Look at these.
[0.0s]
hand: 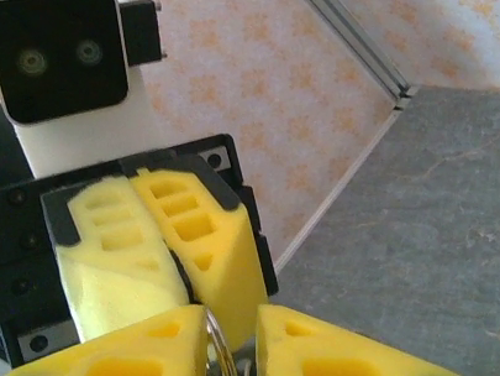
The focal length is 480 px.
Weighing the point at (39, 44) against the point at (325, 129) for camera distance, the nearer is the point at (39, 44).
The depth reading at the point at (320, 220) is 0.84 m.
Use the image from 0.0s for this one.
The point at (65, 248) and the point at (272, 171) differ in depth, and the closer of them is the point at (65, 248).
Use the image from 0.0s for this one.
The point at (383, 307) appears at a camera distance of 0.63 m.
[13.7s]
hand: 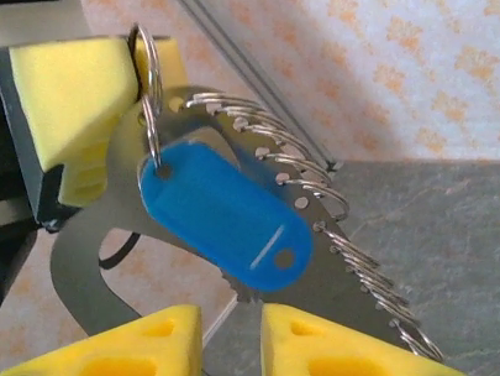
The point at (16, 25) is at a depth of 0.19 m.
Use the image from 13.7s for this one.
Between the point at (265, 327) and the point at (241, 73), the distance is 0.85 m.
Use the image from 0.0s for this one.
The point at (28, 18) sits 0.15 m from the camera.
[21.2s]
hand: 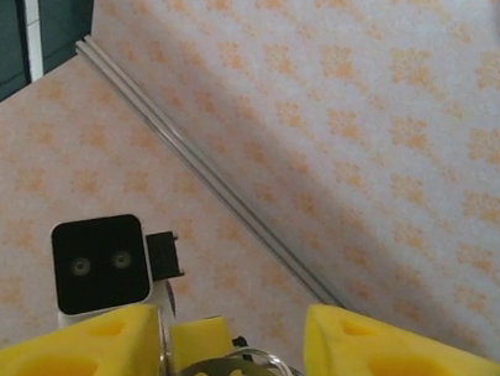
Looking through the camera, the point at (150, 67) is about 0.87 m away.
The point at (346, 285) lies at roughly 0.91 m from the camera.
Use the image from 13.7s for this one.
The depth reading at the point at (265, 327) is 0.09 m.
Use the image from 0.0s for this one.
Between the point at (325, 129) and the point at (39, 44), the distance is 0.79 m.
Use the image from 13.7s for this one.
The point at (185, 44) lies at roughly 0.85 m from the camera.
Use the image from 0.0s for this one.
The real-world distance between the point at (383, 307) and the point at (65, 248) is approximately 0.57 m.
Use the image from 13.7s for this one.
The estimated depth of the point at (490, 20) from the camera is 0.51 m.
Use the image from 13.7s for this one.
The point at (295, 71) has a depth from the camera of 0.83 m.
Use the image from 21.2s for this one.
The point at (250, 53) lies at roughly 0.67 m from the camera.
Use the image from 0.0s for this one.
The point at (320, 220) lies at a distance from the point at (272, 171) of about 0.13 m.
